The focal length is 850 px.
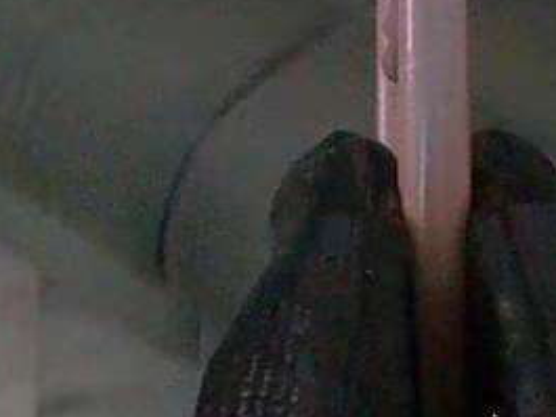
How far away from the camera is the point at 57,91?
62.2cm

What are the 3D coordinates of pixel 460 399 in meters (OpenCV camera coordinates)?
(0.016, 0.016, 0.073)

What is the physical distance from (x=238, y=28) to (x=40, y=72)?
0.488 feet

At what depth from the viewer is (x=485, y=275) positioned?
0.068 metres

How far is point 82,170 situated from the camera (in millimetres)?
623

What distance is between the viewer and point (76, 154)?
62.1 centimetres

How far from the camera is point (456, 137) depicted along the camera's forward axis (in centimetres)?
7.6

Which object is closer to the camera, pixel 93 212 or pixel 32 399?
pixel 93 212

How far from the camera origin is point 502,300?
0.066 metres

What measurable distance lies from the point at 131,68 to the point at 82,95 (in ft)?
0.130

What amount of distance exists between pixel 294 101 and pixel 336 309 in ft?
1.775

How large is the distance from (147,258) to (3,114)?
15.5 cm

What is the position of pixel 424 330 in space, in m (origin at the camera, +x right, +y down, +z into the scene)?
(0.013, 0.010, 0.074)

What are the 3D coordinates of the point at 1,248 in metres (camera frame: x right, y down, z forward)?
(-0.316, 0.043, 1.003)

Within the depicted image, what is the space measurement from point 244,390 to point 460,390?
0.021m

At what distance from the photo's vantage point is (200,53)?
620 mm

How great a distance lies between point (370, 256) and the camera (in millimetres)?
68

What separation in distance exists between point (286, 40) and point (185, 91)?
0.093 meters

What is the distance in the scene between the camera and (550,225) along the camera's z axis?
7.0cm
